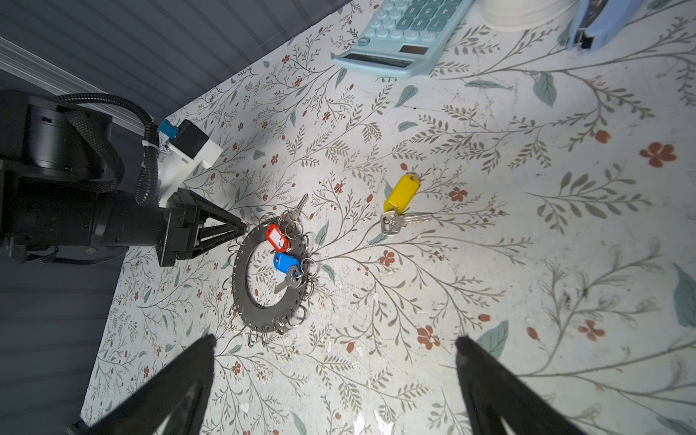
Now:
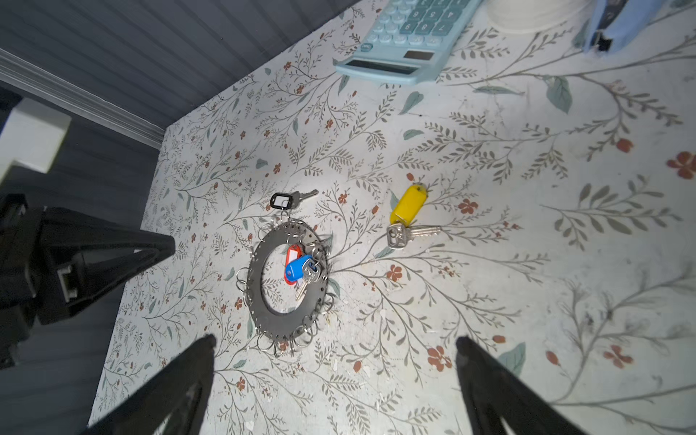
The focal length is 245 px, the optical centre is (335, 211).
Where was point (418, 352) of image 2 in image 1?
[408, 332]
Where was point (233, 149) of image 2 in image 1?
[231, 140]
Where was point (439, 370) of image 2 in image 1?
[428, 348]
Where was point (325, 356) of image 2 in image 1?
[319, 338]
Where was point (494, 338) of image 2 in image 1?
[479, 317]
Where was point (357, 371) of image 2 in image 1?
[350, 352]
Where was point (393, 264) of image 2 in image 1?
[386, 250]
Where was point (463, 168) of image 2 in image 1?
[454, 158]
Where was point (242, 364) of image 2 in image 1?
[237, 349]
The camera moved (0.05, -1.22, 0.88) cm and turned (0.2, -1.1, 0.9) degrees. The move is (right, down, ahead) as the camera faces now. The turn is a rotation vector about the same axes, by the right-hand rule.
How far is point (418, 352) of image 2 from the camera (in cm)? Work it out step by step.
Same point in image 1: (408, 332)
Lens distortion: small, but non-square pixels can throw off triangulation
Depth ≈ 21.7 cm
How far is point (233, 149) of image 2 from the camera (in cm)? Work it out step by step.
Same point in image 1: (231, 140)
Lens distortion: small
With the camera's turn undone = (231, 140) rotated by (-0.2, 1.1, -0.9) degrees = (236, 143)
Disparity in y = 143 - 149 = -6 px, too small to triangulate
Depth ≈ 48.3 cm
